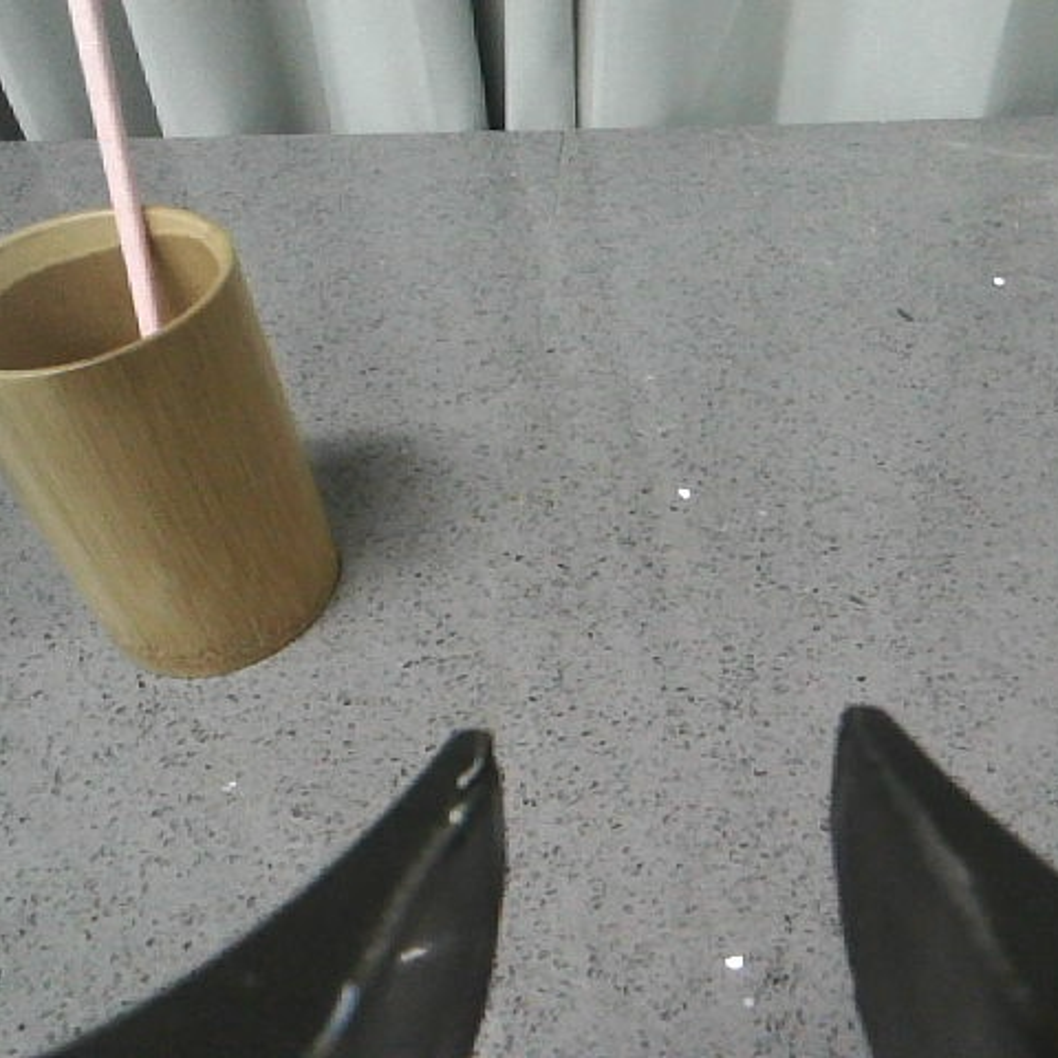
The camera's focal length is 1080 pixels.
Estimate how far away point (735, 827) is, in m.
0.317
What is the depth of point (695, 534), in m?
0.400
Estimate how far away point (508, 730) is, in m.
0.342
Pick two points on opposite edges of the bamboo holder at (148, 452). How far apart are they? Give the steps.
Real size: about 14.5 cm
Edge pixels: (60, 219), (218, 673)
Size in the image = sqrt((218 - 60)^2 + (673 - 219)^2) = 481 px
